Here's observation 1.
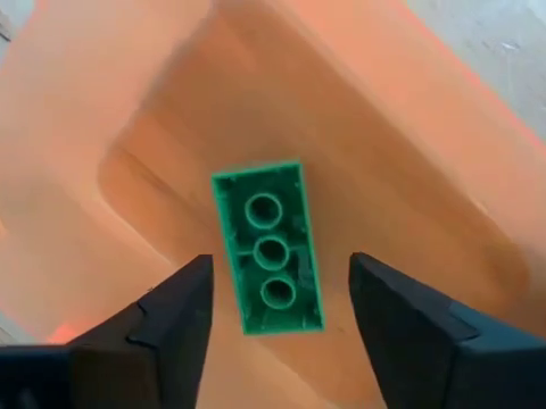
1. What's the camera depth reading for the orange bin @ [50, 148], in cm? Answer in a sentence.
The orange bin @ [50, 148] sits 15.7 cm from the camera.
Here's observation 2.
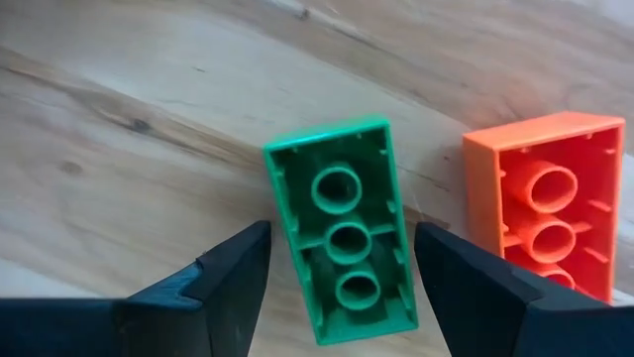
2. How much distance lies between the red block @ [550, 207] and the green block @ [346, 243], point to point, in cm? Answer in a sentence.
The distance separating the red block @ [550, 207] and the green block @ [346, 243] is roughly 5.7 cm.
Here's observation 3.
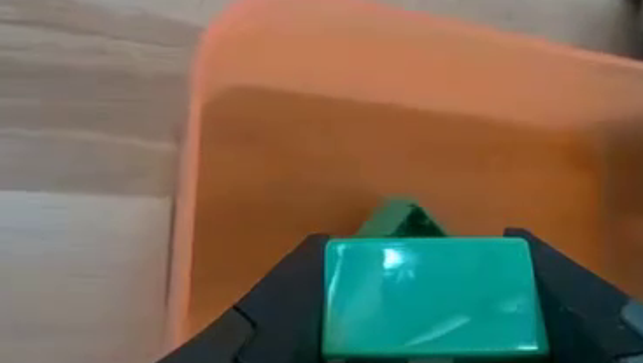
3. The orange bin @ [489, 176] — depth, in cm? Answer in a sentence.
Along the camera's viewing axis, the orange bin @ [489, 176] is 21.1 cm out.
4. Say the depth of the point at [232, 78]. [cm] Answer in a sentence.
From where the picture was taken, the point at [232, 78] is about 17.3 cm away.
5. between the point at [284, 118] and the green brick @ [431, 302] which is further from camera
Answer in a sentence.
Comparing how far the point at [284, 118] and the green brick @ [431, 302] are from the camera, the farther is the point at [284, 118].
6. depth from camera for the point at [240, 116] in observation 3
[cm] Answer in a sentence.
Seen from the camera, the point at [240, 116] in observation 3 lies at a depth of 17.7 cm.
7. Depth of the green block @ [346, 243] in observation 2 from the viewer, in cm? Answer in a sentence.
The scene depth at the green block @ [346, 243] in observation 2 is 9.7 cm.
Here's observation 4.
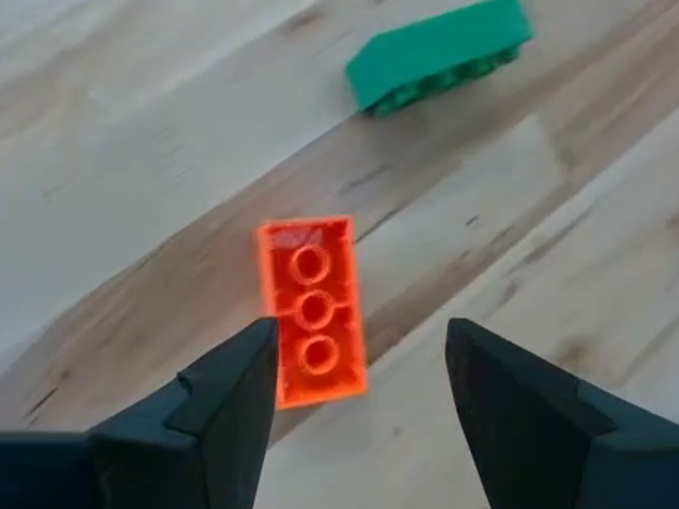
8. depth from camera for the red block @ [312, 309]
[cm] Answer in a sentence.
In camera coordinates, the red block @ [312, 309] has a depth of 17.1 cm.
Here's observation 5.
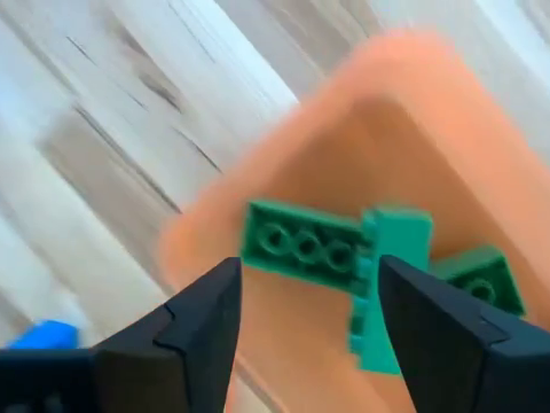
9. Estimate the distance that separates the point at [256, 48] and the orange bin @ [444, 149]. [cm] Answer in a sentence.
The estimated distance from the orange bin @ [444, 149] to the point at [256, 48] is 10.6 cm.
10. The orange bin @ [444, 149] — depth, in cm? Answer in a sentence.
In this image, the depth of the orange bin @ [444, 149] is roughly 18.2 cm.
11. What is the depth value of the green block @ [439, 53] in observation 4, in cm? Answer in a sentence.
Looking through the camera, the green block @ [439, 53] in observation 4 is about 17.2 cm away.
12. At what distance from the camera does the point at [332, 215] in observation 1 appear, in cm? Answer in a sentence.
The distance from the camera to the point at [332, 215] in observation 1 is 15.4 cm.
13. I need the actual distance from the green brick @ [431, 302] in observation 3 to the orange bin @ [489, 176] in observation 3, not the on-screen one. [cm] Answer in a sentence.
As the crow flies, the green brick @ [431, 302] in observation 3 to the orange bin @ [489, 176] in observation 3 is 14.3 cm.
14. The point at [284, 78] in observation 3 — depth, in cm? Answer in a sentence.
The range from the camera to the point at [284, 78] in observation 3 is 17.7 cm.
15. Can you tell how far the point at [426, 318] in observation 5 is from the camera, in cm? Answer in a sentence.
Along the camera's viewing axis, the point at [426, 318] in observation 5 is 7.6 cm out.
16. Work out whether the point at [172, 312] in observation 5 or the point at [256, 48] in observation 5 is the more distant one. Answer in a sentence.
Of the point at [172, 312] in observation 5 and the point at [256, 48] in observation 5, the one farther from the camera is the point at [256, 48] in observation 5.
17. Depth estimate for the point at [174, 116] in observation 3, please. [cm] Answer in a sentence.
Along the camera's viewing axis, the point at [174, 116] in observation 3 is 17.0 cm out.
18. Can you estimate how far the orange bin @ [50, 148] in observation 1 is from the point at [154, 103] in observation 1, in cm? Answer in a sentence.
Measured point to point, the point at [154, 103] in observation 1 and the orange bin @ [50, 148] in observation 1 are 5.3 cm apart.
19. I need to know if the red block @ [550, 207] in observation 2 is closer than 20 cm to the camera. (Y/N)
Y
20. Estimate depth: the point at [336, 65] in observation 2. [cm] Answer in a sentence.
Along the camera's viewing axis, the point at [336, 65] in observation 2 is 9.7 cm out.
